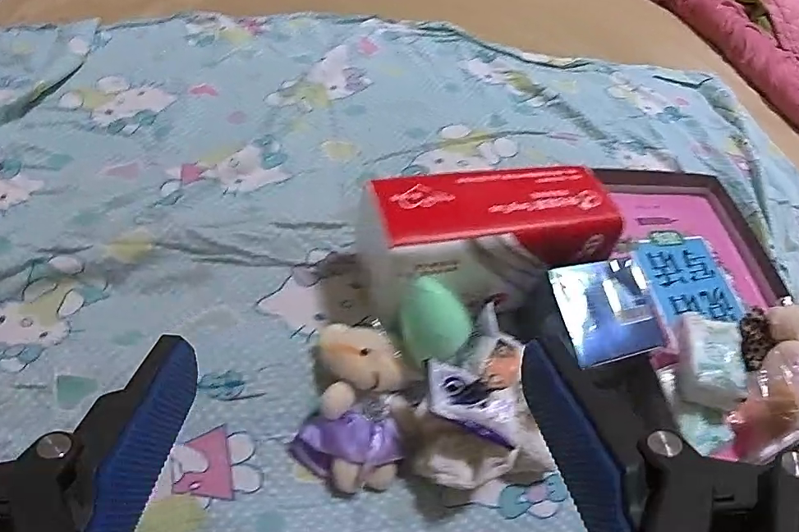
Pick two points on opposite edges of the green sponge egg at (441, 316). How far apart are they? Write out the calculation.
Physical size ≈ 4.1 cm
Edges: (400, 324), (467, 312)
Apparent size = √((467 - 400)² + (324 - 312)²) = 68 px
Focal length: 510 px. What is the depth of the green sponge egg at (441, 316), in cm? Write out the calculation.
Distance = focal length · physical size / apparent size = 510 · 4.1 / 68 = 30.8 cm
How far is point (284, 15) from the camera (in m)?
0.620
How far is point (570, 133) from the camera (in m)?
0.540
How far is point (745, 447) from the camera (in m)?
0.279
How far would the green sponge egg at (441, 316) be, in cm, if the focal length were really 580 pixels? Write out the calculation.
Distance = focal length · physical size / apparent size = 580 · 4.1 / 68 = 35.0 cm
